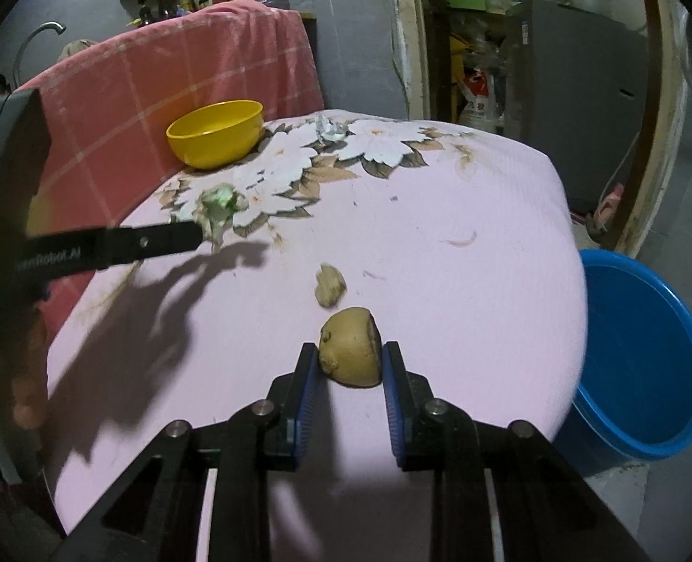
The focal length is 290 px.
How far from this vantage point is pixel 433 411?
7.4cm

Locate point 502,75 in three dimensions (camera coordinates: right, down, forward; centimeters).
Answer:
(80.8, -106.5, 104.4)

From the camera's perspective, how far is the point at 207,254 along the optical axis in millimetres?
194

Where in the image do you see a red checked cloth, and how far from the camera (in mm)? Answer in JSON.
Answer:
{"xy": [164, 77], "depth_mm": 263}

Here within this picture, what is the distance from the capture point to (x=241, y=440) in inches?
2.50

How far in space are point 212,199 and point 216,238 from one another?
0.083ft

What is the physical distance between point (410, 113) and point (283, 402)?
0.734 metres

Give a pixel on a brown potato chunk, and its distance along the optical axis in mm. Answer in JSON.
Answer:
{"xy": [350, 358], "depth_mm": 112}

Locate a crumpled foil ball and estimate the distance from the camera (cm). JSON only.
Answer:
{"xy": [330, 128], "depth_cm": 27.2}

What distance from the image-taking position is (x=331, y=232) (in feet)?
0.635

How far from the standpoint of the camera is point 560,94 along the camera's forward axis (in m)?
0.613

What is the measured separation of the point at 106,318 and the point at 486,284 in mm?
268

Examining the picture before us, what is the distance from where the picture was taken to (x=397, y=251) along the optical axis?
0.166m

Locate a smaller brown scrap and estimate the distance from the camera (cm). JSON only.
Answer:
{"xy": [330, 285], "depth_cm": 15.5}

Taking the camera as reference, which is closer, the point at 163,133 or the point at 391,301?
the point at 391,301

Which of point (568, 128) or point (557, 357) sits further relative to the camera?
point (568, 128)

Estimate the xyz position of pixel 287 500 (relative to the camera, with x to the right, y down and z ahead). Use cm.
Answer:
(-2.3, 8.7, 8.8)

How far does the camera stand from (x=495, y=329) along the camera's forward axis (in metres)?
0.123

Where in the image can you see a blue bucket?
(643, 358)

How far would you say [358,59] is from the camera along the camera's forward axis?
1.821ft

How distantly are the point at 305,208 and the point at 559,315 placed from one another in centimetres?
19.7

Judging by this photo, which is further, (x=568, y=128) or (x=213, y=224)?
(x=568, y=128)
